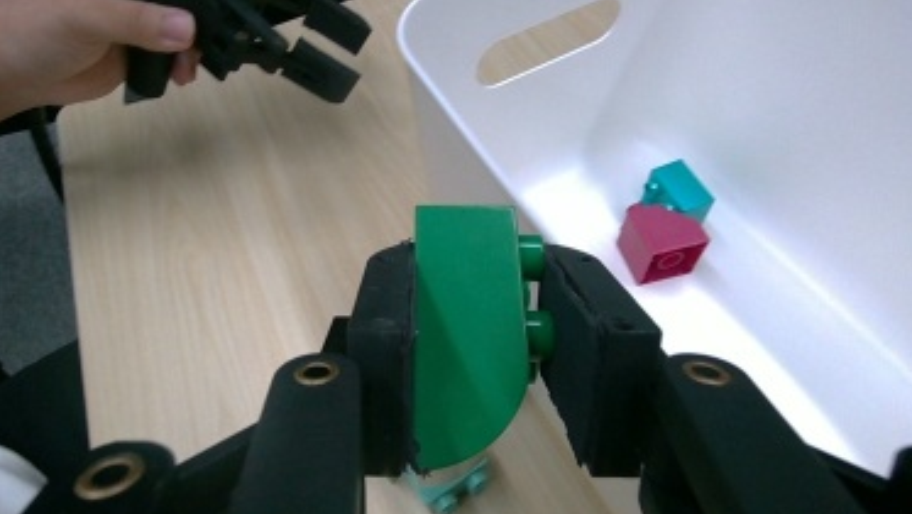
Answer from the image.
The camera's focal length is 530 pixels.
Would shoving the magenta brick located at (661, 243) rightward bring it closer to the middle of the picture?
No.

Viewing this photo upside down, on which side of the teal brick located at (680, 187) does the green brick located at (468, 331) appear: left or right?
Right.

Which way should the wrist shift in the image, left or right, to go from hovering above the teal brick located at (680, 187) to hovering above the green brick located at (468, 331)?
Left.

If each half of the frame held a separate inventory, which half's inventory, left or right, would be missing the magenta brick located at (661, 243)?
Left.

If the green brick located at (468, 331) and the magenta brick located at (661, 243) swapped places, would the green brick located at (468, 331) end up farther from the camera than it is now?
Yes.

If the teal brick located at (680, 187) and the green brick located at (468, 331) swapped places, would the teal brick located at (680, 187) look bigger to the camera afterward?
Yes.

